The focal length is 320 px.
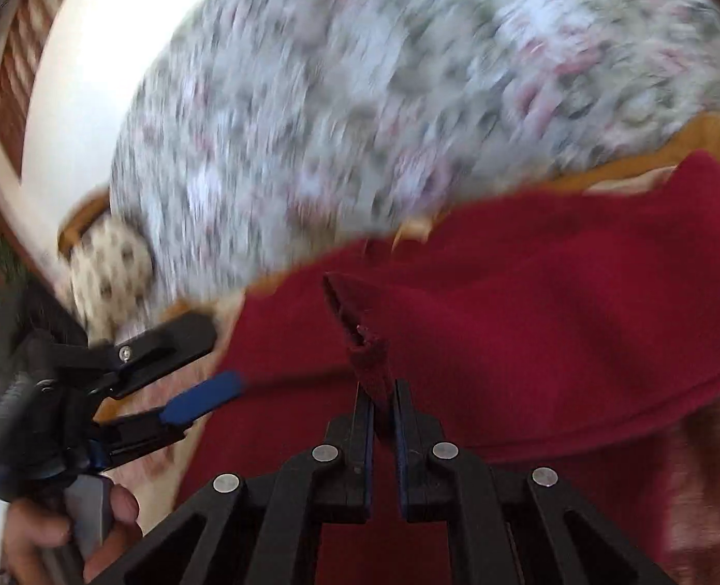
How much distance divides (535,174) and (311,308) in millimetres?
283

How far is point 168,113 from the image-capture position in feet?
1.570

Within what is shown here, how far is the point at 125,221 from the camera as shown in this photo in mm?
660

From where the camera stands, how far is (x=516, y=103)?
0.879ft

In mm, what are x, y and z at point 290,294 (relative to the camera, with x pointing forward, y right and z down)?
(375, -83, 2)

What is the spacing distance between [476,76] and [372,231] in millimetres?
236

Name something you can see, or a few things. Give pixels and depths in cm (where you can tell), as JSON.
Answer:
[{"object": "floral cushion", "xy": [373, 71], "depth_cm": 32.9}, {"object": "sleeve cuff", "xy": [368, 355]}, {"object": "fleece blanket", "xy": [709, 485]}]

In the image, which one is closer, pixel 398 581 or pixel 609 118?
pixel 398 581

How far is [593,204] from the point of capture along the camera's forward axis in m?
0.196

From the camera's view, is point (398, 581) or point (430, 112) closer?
point (398, 581)

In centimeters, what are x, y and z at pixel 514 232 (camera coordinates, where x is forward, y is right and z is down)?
(23.6, 12.5, -5.0)

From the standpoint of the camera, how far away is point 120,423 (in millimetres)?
139

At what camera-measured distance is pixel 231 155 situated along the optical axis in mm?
474

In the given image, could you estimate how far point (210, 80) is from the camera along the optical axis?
1.372ft

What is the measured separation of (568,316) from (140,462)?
0.484 metres

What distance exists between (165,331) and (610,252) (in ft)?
0.793

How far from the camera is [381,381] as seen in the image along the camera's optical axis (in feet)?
0.356

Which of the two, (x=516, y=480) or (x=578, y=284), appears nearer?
(x=516, y=480)
